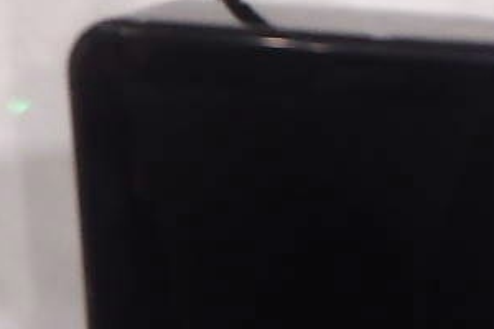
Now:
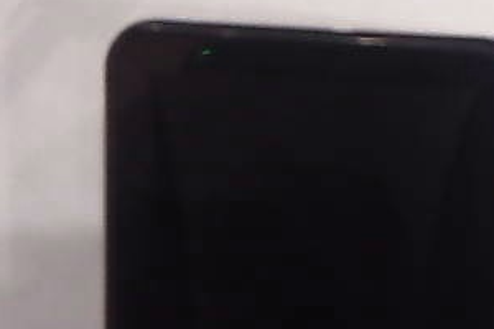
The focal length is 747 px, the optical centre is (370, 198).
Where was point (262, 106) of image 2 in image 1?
moved
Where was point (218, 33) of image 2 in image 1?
on the gripper
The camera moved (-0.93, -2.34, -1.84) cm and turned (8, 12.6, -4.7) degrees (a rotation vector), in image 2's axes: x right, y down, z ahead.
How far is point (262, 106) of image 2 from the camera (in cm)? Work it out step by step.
In image 1: it moved, so can't triangulate
Depth by eye ≈ 8.9 cm
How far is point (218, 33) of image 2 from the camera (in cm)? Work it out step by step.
In image 1: it moves with the camera, so can't triangulate
Depth by eye ≈ 8.8 cm
